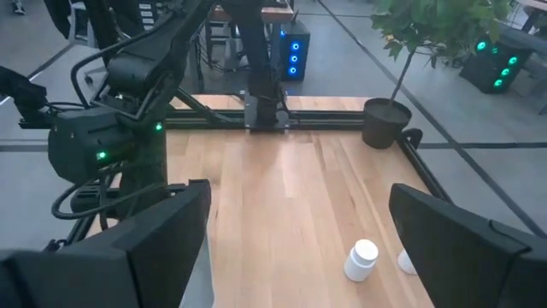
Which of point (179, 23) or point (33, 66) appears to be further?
point (33, 66)

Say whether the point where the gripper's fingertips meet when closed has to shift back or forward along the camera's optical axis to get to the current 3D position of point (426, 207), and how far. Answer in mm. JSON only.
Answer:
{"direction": "back", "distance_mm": 29}

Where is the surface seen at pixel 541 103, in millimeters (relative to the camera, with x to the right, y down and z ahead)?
(2858, -520, 2899)

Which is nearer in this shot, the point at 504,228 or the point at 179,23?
the point at 504,228

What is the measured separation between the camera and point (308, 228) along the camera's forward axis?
54.5cm

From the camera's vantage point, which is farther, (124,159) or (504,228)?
(124,159)

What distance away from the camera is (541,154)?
224.6cm

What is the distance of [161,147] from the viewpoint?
368 millimetres

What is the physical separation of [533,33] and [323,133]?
3.581 m

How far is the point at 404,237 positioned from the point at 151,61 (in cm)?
33.0

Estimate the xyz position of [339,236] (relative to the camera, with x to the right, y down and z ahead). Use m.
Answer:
(0.130, 0.164, 0.534)

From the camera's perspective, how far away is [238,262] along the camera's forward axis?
483 mm

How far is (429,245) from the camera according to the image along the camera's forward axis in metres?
0.080

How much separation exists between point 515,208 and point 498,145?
76.5cm

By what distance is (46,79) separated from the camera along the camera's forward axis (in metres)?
2.616

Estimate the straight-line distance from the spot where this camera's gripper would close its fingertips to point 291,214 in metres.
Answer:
0.473

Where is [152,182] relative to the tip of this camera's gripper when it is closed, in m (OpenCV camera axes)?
(-0.170, 0.022, 0.253)

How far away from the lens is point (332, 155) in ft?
2.365

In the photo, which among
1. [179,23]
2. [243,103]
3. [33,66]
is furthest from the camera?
[33,66]

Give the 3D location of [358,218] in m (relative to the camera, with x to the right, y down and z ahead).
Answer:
(0.177, 0.138, 0.569)

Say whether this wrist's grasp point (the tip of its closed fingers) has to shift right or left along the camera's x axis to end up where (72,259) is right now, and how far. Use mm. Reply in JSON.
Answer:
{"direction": "left", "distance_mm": 45}

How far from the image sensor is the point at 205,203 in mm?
106

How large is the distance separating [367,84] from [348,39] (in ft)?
4.893

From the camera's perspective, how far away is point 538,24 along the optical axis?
2831 mm

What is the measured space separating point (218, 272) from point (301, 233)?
0.559 feet

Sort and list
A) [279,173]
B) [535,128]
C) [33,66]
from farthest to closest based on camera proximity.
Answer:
[33,66]
[535,128]
[279,173]

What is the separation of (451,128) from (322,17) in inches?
136.27
